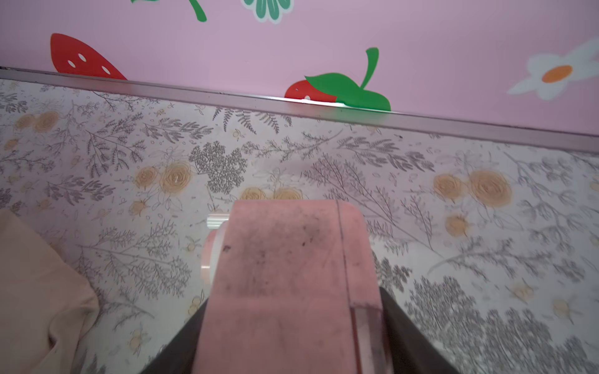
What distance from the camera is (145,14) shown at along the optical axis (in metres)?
0.26

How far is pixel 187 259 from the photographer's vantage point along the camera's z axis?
229mm

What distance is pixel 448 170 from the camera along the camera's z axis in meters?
0.23

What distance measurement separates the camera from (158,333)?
206 mm

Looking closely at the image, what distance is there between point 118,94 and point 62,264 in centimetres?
24.7

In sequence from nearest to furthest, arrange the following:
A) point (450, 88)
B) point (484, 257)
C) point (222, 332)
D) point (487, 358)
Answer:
point (222, 332) < point (487, 358) < point (484, 257) < point (450, 88)

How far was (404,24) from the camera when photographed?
0.646ft

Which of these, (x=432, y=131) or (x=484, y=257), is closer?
(x=484, y=257)

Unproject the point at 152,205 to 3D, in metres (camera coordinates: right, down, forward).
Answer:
(-0.176, 0.025, 0.257)

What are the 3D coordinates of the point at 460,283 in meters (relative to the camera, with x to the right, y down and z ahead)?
(0.152, 0.086, 0.194)

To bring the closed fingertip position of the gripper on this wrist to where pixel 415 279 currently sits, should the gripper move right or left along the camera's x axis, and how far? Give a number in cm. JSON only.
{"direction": "right", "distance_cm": 11.2}

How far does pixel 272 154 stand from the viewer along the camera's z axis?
0.27m

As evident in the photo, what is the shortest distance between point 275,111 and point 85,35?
0.30m

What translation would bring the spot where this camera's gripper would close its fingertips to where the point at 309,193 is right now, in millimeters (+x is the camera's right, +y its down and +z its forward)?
(14, -40, 147)

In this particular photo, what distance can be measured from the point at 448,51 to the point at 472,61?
0.03m

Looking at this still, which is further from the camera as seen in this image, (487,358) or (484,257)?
(484,257)

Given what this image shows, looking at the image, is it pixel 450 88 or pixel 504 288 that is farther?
pixel 450 88

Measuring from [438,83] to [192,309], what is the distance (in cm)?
34.5

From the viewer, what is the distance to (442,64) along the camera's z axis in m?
0.22

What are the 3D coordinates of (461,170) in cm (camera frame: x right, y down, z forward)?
(18.4, -1.4, 23.3)

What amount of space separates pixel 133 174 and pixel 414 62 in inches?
14.25

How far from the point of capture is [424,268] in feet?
0.66

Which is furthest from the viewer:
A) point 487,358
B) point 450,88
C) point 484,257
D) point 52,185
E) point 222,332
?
point 52,185

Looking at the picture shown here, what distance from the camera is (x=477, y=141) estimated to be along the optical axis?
0.24 meters

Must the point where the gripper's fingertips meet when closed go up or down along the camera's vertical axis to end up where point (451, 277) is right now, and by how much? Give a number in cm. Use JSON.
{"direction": "down", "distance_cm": 3.1}

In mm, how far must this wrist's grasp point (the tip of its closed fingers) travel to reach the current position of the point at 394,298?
144

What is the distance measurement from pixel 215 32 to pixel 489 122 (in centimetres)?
34.8
